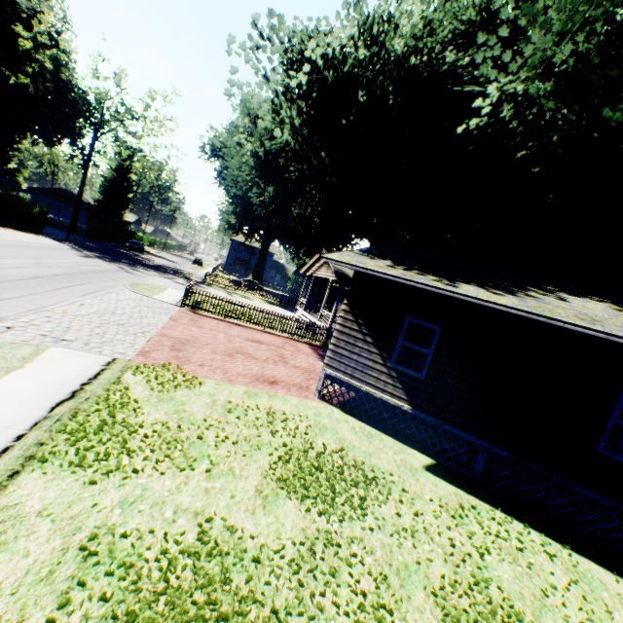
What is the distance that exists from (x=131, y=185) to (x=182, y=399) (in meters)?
66.7

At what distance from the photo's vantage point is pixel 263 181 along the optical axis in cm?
1752

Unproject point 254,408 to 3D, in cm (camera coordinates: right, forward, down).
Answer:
(-150, 821, 255)

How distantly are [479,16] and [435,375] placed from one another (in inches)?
619

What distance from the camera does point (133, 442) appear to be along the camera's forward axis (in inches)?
213

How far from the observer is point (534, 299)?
791cm

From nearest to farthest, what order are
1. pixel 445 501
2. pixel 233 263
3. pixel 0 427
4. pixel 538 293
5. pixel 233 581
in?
pixel 233 581 → pixel 0 427 → pixel 445 501 → pixel 538 293 → pixel 233 263

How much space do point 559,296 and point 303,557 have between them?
9.05m

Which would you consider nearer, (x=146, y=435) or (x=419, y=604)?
(x=419, y=604)

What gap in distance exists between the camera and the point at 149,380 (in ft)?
25.4

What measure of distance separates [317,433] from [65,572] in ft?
18.1

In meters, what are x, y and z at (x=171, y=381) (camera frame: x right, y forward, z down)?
(-3.66, 8.16, 1.82)

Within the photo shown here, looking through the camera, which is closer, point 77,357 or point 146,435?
point 146,435

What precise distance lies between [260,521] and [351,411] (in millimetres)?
6122

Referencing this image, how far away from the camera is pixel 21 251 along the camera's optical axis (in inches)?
752

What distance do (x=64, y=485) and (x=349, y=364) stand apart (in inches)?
293

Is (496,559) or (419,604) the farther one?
(496,559)

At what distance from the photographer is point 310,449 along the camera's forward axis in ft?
23.3

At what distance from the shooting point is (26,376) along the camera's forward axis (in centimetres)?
614

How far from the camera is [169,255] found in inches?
2815

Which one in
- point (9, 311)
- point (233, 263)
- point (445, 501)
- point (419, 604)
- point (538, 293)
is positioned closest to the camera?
point (419, 604)

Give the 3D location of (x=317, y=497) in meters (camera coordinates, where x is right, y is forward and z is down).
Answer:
(0.11, 5.55, 3.32)

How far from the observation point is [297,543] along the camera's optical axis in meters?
4.44
